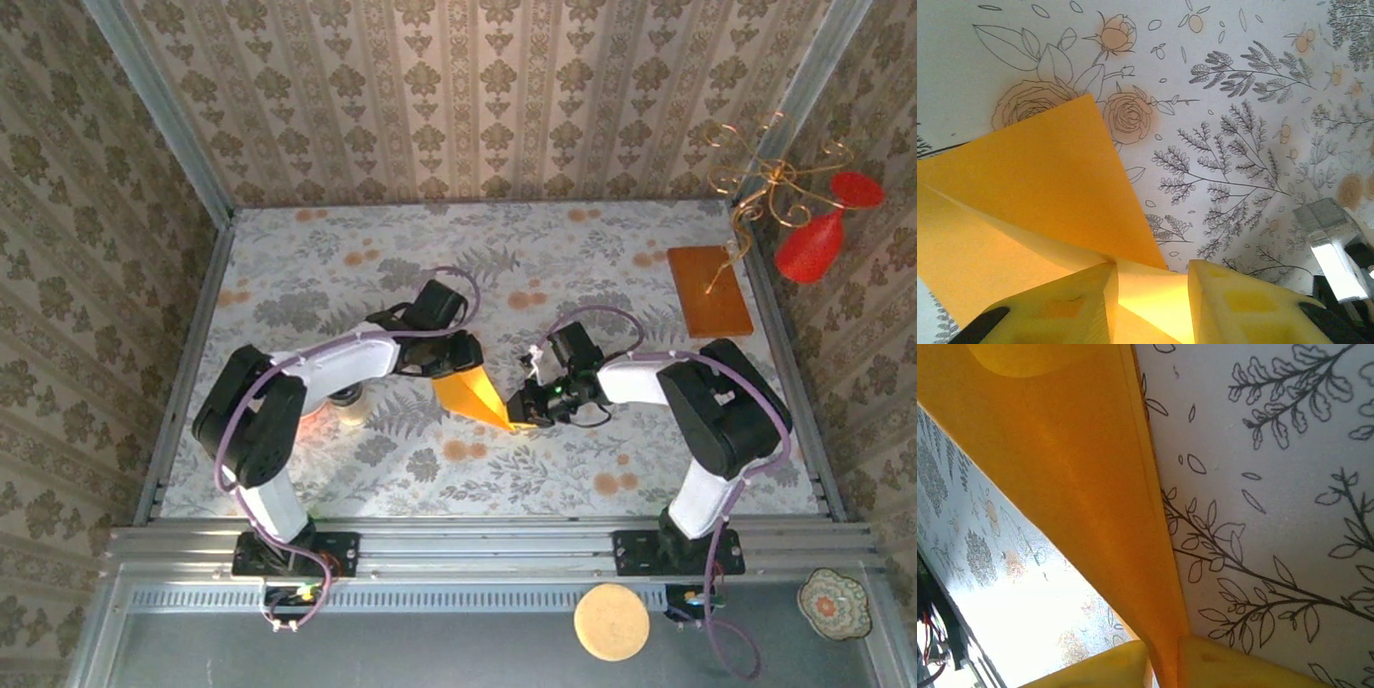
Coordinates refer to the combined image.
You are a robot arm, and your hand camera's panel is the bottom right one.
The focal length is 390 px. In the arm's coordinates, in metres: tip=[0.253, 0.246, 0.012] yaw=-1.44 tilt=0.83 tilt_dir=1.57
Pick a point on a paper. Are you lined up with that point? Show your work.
Paper: at (1070, 439)
Where the gripper would land if lowered straight down: (1167, 656)
Error right in the picture: about -0.024 m
Error up in the picture: about 0.051 m
Picture right, in the arm's axes = (cos(yaw), sin(yaw)) = (cos(-1.44), sin(-1.44)) = (0.130, -0.991)
Picture up, in the arm's axes = (-sin(yaw), cos(yaw)) = (0.991, 0.130)
Move = error right * picture right + error up * picture up = -0.024 * (0.130, -0.991) + 0.051 * (0.991, 0.130) = (0.047, 0.030) m
Target = tip + move = (0.253, 0.246) + (0.047, 0.030) = (0.300, 0.276) m
Distance to move = sqrt(0.047^2 + 0.030^2) = 0.056 m
Lined up (within 0.02 m)? 0.056 >= 0.02, so no
